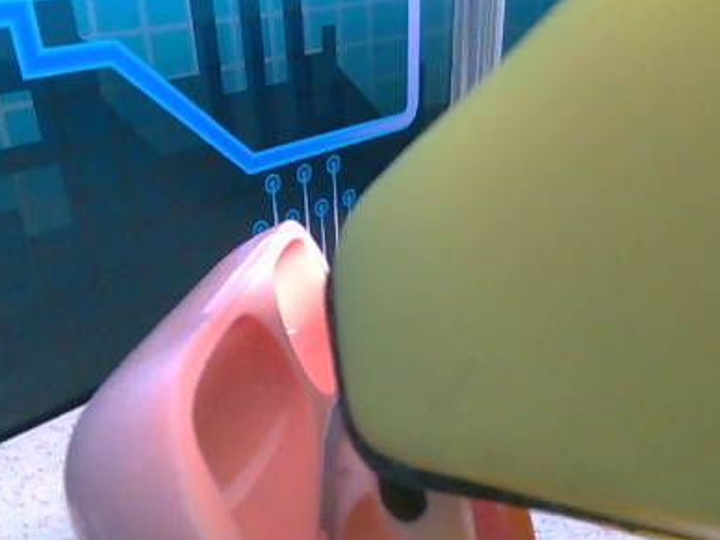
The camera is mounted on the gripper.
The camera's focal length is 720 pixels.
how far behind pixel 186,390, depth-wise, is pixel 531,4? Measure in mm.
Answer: 674 mm
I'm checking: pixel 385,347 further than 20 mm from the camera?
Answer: yes
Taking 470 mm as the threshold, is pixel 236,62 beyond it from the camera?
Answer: yes
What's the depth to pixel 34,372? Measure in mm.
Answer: 551 mm
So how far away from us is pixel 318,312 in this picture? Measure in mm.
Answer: 90 mm
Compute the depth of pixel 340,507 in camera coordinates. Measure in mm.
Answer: 67 mm
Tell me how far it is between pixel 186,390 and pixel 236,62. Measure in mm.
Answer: 580 mm
